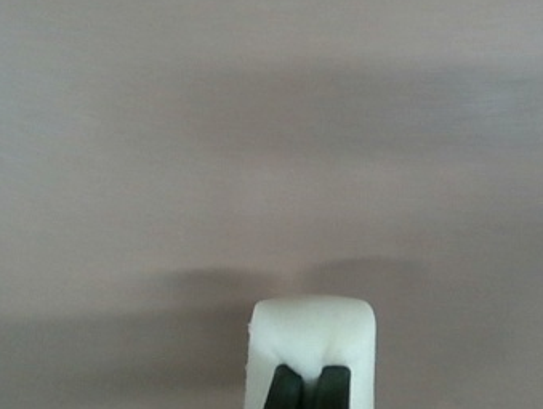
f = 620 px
The bun at pixel x=309, y=353 lies at roughly 15.6cm from the camera.
The distance of the bun at pixel x=309, y=353 from the spot at x=359, y=388 is about 1.5cm.
The Euclidean distance from the spot at x=170, y=68 to the spot at x=44, y=385 measures 10.8cm.
Of the spot at x=359, y=388 and the spot at x=44, y=385, the one sitting further away is the spot at x=44, y=385.
